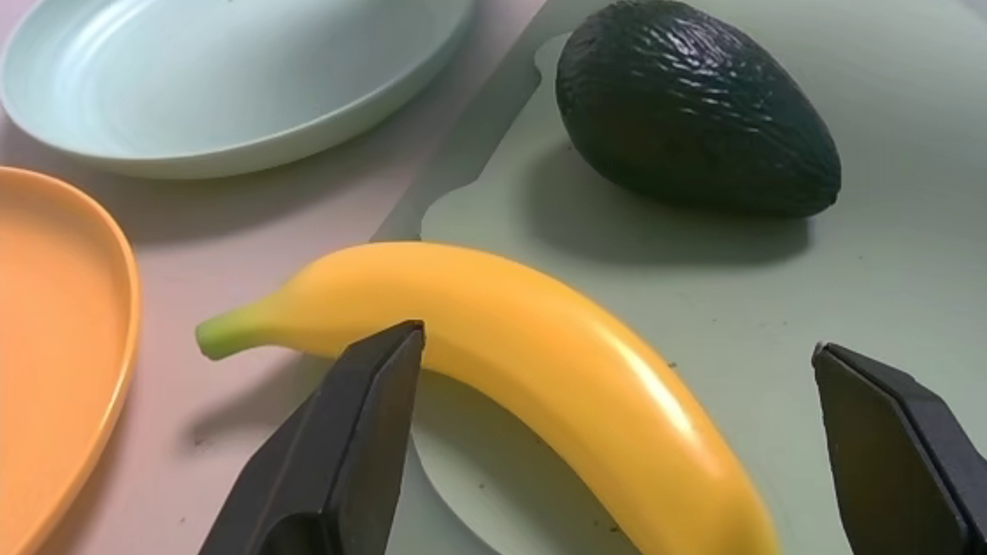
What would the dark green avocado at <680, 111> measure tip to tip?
3.7 inches

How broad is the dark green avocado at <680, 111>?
2.3 inches

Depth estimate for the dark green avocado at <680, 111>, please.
8.3 inches

